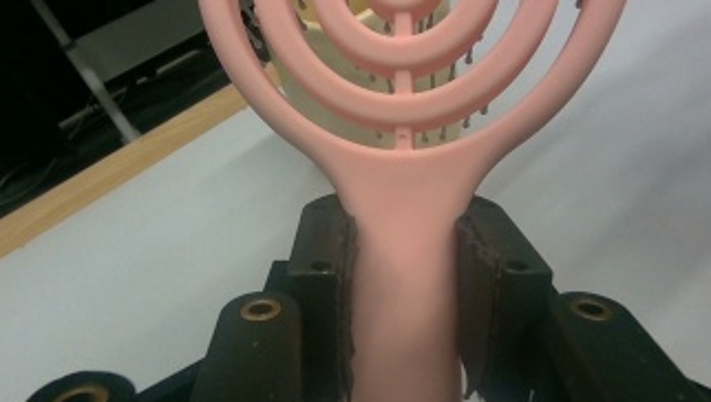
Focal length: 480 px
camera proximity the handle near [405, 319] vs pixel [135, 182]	The handle near [405, 319].
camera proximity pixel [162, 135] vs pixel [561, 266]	Pixel [561, 266].
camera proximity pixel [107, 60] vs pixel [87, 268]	Pixel [87, 268].
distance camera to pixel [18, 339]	28.3 cm.
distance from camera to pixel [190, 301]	27.1 cm.
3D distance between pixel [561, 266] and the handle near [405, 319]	17.5 cm.
